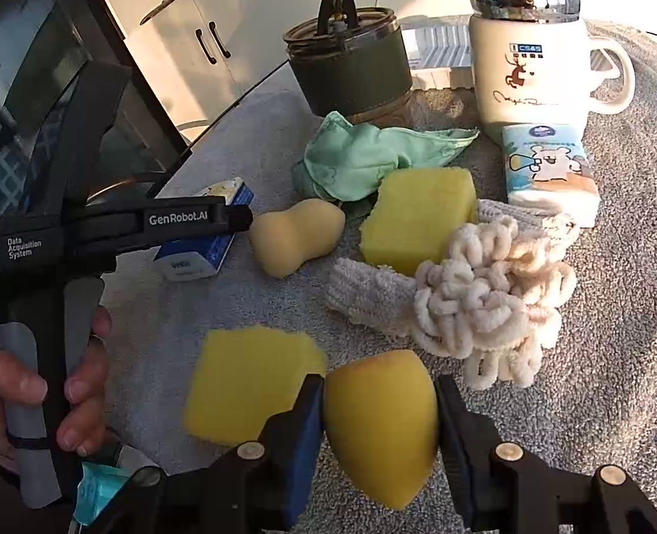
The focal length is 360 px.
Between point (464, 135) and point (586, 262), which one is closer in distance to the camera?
point (586, 262)

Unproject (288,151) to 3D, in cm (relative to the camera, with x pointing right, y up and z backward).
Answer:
(-4.1, 11.2, -33.5)

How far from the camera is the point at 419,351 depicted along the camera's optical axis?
15.7cm

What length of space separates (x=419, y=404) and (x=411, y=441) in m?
0.011

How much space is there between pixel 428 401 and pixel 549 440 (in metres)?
0.068

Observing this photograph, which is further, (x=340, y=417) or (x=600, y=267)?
(x=600, y=267)

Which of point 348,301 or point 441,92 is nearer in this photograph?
point 348,301

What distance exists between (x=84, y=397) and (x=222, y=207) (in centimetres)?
12.1

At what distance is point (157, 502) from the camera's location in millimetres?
57

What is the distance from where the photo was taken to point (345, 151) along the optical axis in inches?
7.76

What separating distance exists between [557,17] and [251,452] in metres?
0.255

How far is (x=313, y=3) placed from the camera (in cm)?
69.2

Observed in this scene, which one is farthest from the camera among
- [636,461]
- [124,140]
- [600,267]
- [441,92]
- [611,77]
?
[124,140]

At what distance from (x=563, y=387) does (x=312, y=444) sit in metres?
0.107

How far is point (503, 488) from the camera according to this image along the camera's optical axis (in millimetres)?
59

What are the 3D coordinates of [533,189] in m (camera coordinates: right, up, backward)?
(0.103, 0.042, -0.159)

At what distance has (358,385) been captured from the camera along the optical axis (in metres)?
0.097

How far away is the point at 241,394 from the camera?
0.494 ft

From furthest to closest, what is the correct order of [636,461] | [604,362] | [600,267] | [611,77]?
1. [611,77]
2. [600,267]
3. [604,362]
4. [636,461]

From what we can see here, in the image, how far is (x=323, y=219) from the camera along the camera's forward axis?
20.3cm

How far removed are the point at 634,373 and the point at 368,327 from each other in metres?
0.131

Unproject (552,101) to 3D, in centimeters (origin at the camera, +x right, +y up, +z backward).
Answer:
(13.7, 11.0, -17.7)

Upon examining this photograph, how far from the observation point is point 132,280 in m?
0.303
